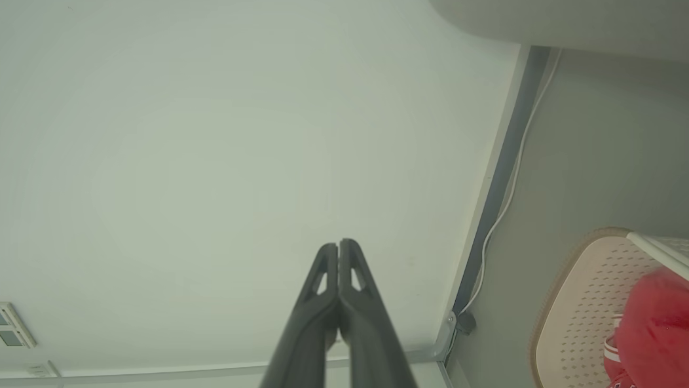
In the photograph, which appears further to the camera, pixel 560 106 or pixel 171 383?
pixel 171 383

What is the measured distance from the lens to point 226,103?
2.181ft

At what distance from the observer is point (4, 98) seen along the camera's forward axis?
1.977 ft

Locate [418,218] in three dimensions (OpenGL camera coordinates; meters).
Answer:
(0.192, -0.064, -0.845)

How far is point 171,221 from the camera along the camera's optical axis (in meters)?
0.758

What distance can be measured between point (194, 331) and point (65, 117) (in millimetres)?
634

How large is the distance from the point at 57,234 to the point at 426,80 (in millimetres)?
919

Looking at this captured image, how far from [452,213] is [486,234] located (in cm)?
12.4

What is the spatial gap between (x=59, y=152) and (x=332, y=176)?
1.902 feet

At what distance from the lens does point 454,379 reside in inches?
40.37

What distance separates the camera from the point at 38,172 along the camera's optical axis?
0.670 m

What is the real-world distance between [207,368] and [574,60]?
124.5 cm

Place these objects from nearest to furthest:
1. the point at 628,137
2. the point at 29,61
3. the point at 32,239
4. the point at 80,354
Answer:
the point at 628,137, the point at 29,61, the point at 32,239, the point at 80,354

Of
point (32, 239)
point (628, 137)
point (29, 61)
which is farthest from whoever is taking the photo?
point (32, 239)

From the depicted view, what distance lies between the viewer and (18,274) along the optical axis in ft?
2.521

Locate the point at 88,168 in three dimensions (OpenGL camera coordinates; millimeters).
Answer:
(-550, 56, -680)

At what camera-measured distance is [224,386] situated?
0.952 metres

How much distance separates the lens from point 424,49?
0.677 metres

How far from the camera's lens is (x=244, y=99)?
666 mm

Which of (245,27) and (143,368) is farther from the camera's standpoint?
(143,368)

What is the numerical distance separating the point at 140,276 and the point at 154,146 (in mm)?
364

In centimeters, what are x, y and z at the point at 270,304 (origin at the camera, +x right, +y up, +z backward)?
(-21.4, -31.6, -90.1)

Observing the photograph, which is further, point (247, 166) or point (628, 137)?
point (247, 166)
